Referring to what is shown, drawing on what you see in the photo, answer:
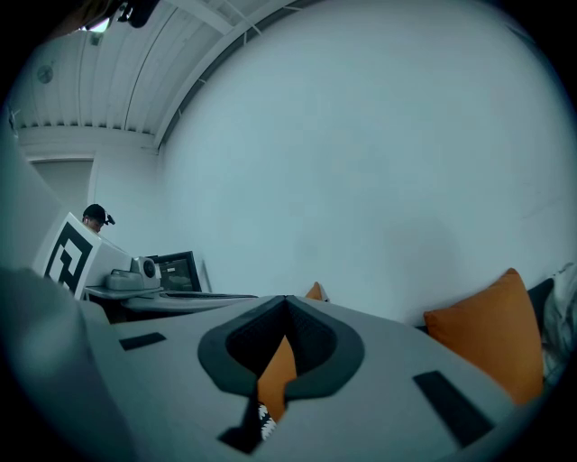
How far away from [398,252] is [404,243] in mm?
32

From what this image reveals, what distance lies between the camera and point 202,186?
82.9 centimetres

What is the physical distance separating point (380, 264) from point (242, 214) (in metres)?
0.606

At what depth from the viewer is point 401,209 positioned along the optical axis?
0.326 meters

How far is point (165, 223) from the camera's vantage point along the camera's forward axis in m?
1.344

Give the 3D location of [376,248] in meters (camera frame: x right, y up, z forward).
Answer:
(0.269, -0.060, 0.372)

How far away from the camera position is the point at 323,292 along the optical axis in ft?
1.532

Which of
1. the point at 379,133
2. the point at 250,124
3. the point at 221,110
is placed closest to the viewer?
the point at 379,133

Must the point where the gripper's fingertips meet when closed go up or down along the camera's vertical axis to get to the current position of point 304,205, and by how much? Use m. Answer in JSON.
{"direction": "up", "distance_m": 0.138}

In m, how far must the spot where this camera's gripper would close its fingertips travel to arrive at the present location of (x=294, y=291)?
0.472

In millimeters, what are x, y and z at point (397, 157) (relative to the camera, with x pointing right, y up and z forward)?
(324, 212, 315)

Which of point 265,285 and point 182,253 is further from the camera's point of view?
point 182,253

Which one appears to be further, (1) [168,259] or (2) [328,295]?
(1) [168,259]

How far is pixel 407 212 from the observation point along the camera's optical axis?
12.55 inches

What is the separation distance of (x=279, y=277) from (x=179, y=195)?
1.194 metres

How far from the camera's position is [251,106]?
22.58 inches

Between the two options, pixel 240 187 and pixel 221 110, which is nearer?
pixel 240 187

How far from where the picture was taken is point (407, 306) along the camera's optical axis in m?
0.321

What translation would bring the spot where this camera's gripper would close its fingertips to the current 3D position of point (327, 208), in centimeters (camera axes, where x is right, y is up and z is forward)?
(13.9, 11.9, 33.4)

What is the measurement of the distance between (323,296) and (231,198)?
63.0 centimetres

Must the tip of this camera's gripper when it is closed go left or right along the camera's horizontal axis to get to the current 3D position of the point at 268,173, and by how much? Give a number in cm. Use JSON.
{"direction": "left", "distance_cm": 7.6}

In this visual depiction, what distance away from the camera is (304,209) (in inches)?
19.03

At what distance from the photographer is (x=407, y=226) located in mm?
321

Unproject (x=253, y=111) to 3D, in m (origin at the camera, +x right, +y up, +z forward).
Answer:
(-0.176, 0.608, 0.569)

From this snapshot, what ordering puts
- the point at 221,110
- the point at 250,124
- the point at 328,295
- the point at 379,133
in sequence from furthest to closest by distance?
the point at 221,110
the point at 250,124
the point at 328,295
the point at 379,133

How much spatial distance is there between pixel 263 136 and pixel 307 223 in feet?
1.451

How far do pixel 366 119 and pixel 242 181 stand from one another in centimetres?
57.1
